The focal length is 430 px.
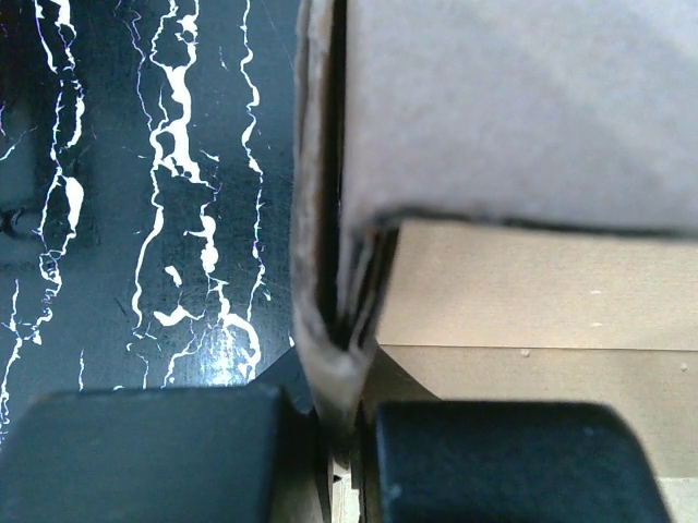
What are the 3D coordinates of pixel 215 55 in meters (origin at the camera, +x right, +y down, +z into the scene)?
(-0.070, -0.110, 0.220)

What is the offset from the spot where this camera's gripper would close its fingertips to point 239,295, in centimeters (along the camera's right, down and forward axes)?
(-5.3, -0.4, 6.2)

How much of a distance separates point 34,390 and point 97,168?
114mm

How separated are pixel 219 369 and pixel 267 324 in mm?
32

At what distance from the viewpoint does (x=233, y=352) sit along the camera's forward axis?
0.209m

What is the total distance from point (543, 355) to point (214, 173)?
0.613 ft

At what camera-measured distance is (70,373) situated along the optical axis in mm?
206

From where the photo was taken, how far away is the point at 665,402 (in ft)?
0.673

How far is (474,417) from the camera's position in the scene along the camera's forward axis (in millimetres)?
33

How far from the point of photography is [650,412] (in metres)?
0.205

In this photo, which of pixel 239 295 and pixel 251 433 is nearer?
pixel 251 433

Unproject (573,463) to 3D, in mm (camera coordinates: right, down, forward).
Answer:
(16, 15, 31)

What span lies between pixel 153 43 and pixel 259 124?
0.071 meters

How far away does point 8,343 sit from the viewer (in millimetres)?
206

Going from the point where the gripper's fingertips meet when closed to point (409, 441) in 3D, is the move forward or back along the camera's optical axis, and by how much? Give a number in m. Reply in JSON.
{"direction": "back", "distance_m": 0.118}

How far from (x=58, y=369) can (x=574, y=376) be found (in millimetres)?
252

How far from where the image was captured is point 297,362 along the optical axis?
0.095 metres

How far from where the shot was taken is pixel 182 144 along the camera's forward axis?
0.216 metres

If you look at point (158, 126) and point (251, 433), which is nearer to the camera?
point (251, 433)

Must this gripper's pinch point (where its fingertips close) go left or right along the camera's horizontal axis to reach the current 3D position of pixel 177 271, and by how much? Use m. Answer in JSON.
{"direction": "left", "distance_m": 0.084}

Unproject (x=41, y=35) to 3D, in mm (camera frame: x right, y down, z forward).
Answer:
(-160, -119, 218)

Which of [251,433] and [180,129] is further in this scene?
[180,129]

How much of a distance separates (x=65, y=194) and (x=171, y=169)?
0.178 ft

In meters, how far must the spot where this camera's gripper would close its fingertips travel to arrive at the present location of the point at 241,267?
0.084

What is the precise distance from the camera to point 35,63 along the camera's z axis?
21.7cm
